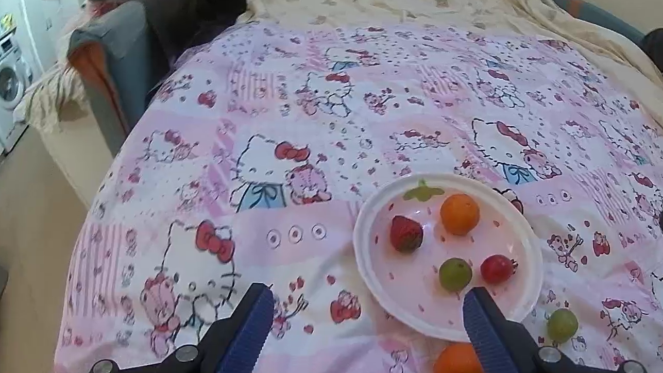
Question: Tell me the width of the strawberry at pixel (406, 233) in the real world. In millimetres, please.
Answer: Side to side, the width of the strawberry at pixel (406, 233) is about 32 mm.

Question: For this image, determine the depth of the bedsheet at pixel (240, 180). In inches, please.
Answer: In camera coordinates, the bedsheet at pixel (240, 180) has a depth of 13.1 in.

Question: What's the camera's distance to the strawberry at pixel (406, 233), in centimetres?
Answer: Along the camera's viewing axis, the strawberry at pixel (406, 233) is 30.3 cm out.

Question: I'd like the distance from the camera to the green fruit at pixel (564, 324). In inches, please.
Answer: The green fruit at pixel (564, 324) has a depth from the camera of 9.6 in.

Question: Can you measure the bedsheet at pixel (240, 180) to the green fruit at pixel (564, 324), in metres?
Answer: Going straight from the bedsheet at pixel (240, 180) to the green fruit at pixel (564, 324) covers 0.368 m.

